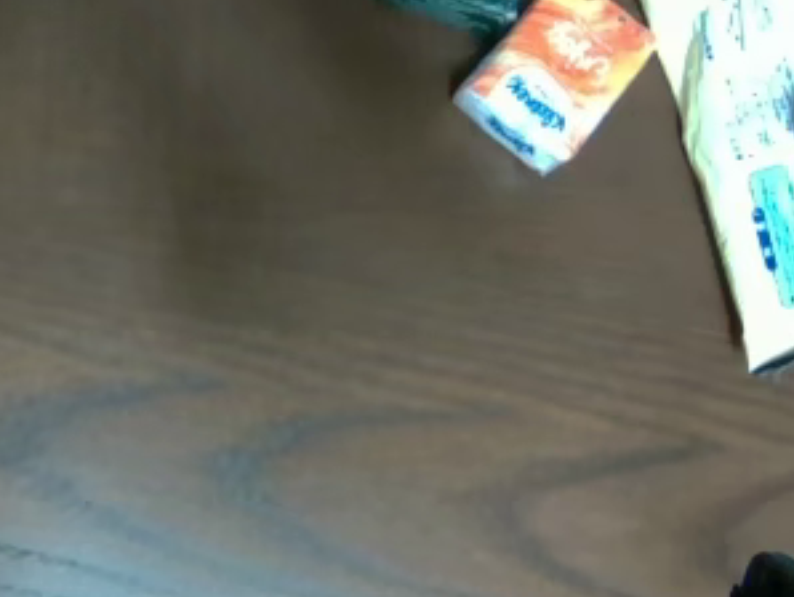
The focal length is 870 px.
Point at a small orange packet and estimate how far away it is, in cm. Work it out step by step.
Location: (555, 73)
Edges: (501, 140), (614, 5)
Size in the image = sqrt((614 - 501)^2 + (140 - 5)^2) = 176 px
Actual size ≈ 7.5 cm
Depth = focal length * actual size / size in the image = 870 * 7.5 / 176 = 37.1 cm
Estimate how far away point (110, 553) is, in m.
0.343
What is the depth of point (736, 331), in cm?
38.3
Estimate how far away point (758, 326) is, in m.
0.379
